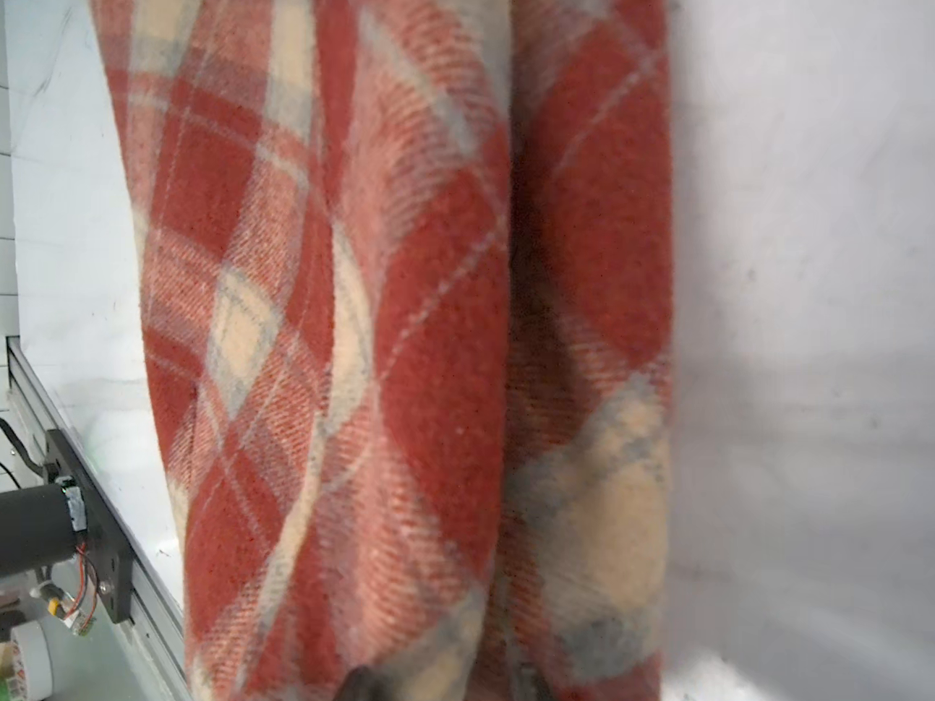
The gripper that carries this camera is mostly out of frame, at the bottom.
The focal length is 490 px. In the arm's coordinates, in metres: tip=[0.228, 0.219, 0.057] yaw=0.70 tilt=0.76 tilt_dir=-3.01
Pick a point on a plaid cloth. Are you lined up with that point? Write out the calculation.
Plaid cloth: pixel (492, 431)
Where the gripper would land if lowered straight down: (446, 691)
Error right in the picture ≈ 0.011 m
Error up in the picture ≈ 0.049 m
Picture right, in the arm's axes = (cos(yaw), sin(yaw)) = (cos(0.70), sin(0.70)) = (0.765, 0.644)
Picture up, in the arm's axes = (-sin(yaw), cos(yaw)) = (-0.644, 0.765)
Move = error right × picture right + error up × picture up = 0.011 × (0.765, 0.644) + 0.049 × (-0.644, 0.765) = (-0.023, 0.045) m
Goal = tip + move = (0.228, 0.219) + (-0.023, 0.045) = (0.205, 0.264) m
Distance to move = √((-0.023)² + 0.045²) = 0.051 m
Lined up (within 0.02 m)? 0.051 ≥ 0.02, so no
